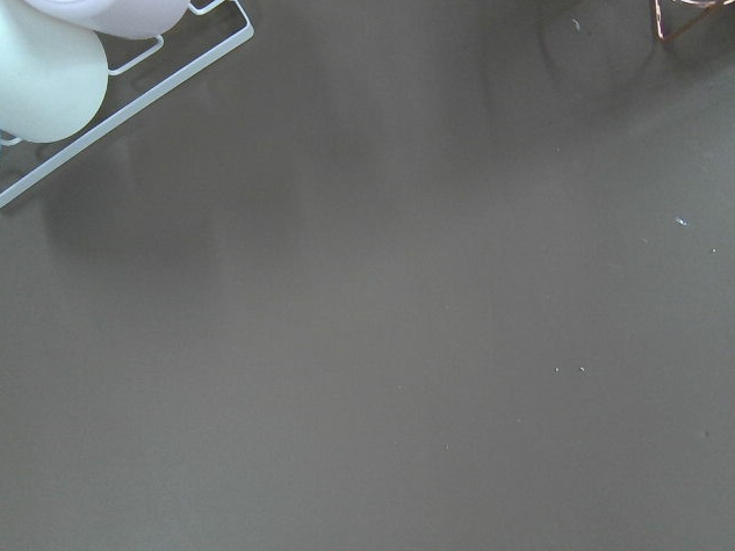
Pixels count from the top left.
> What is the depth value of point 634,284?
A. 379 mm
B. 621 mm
A. 379 mm
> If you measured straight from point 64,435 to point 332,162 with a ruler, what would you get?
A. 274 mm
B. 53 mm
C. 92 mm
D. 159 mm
A. 274 mm
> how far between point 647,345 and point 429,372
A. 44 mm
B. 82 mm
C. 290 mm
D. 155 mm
D. 155 mm
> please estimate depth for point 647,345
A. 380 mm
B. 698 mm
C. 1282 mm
A. 380 mm
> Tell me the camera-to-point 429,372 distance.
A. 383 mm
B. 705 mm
A. 383 mm
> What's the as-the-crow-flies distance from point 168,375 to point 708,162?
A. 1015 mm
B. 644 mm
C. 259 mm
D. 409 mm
D. 409 mm
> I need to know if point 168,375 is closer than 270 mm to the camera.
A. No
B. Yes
A. No
